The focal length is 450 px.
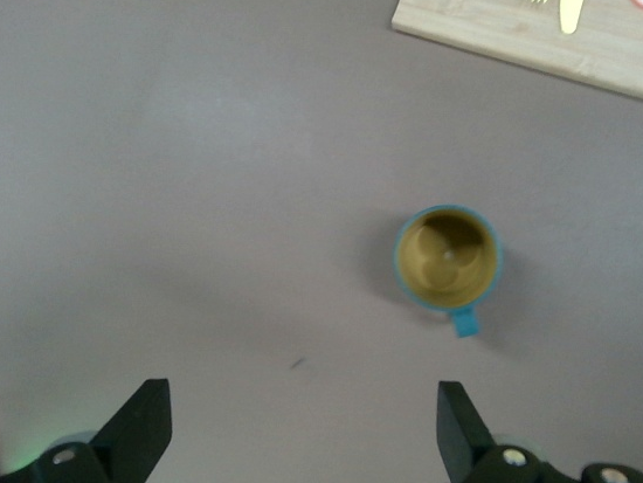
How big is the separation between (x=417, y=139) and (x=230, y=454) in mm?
390

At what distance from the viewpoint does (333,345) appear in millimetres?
470

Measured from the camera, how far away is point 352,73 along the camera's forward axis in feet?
1.552

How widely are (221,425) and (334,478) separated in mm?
135

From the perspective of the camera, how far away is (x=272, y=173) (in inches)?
19.39

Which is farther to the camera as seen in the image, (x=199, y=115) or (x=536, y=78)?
(x=199, y=115)

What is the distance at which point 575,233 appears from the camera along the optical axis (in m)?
0.414

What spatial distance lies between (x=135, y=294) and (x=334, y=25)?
1.236 ft

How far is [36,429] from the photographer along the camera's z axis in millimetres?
562

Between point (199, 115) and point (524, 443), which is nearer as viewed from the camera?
point (524, 443)

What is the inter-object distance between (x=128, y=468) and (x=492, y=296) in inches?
14.86

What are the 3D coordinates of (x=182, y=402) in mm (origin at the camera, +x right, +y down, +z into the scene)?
(-155, 181, 512)

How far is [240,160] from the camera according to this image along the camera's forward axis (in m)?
0.503

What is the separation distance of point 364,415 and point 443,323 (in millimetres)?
124

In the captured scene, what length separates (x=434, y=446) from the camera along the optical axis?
0.442 meters

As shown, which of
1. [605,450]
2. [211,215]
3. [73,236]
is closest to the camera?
[605,450]

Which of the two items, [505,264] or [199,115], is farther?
[199,115]

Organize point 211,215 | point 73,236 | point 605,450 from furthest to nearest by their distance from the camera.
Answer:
point 73,236 > point 211,215 > point 605,450

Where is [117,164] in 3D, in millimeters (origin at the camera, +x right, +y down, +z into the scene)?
(-243, -92, 543)

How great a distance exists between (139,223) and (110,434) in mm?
449

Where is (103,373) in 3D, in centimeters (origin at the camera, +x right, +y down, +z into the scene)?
(-25.7, 15.6, 54.0)

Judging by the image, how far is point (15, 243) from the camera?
0.578 metres

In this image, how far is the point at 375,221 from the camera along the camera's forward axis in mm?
463
